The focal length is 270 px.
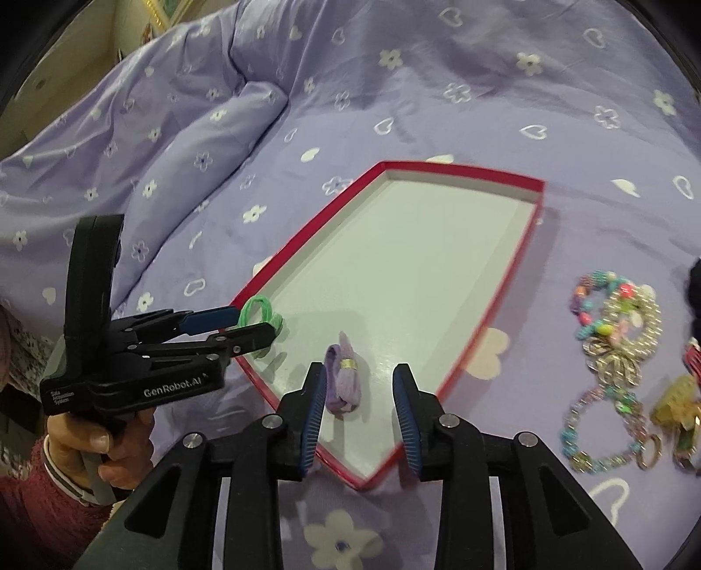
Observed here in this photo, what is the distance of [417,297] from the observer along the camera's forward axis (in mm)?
208

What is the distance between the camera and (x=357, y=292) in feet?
0.774

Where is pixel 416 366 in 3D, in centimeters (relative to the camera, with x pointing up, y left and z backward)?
(-4.3, -4.0, -17.4)

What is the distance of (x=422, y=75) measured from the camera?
12.78 inches

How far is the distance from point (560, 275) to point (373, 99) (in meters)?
0.433

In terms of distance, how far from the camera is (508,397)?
13.7 centimetres

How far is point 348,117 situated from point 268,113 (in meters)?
0.267

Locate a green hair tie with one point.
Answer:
(259,309)

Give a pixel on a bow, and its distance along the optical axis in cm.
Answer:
(344, 382), 16.4 cm

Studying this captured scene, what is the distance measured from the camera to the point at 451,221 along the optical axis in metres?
0.243

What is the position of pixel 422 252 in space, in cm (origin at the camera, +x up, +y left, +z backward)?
(4.3, -5.9, -23.4)

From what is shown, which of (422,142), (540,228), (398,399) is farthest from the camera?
(422,142)

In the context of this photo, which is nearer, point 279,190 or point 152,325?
point 152,325

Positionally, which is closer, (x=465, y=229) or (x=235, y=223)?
(x=465, y=229)

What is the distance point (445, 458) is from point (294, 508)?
11.3 centimetres

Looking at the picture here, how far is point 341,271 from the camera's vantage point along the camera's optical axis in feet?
0.847

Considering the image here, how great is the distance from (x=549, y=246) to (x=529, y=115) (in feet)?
0.788

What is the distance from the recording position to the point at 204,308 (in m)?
0.301

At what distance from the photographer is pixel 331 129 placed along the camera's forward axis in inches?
17.41

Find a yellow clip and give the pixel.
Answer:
[675, 399]
